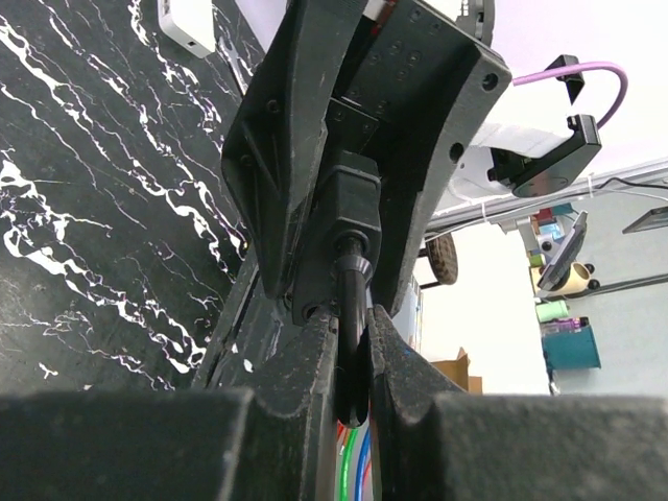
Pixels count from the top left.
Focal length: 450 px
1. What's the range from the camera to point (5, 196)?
approx. 349 mm
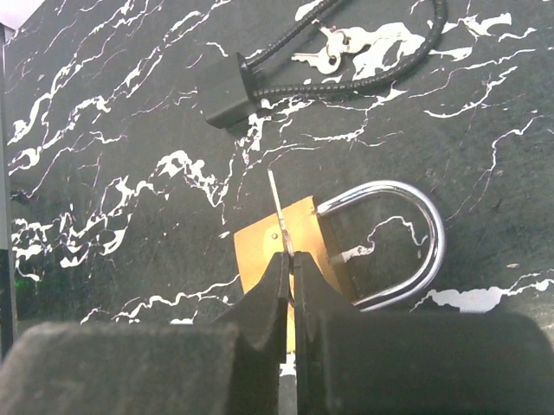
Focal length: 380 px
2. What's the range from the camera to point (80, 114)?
approx. 324 mm
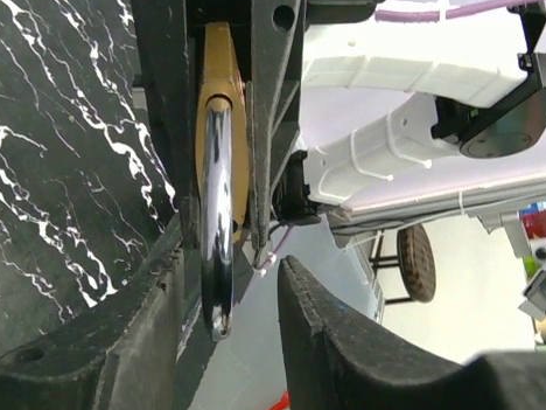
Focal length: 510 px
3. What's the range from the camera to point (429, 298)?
approx. 1988 mm
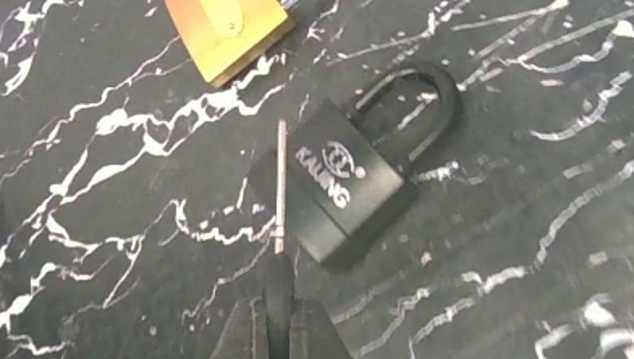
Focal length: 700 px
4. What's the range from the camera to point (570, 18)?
approx. 279 mm
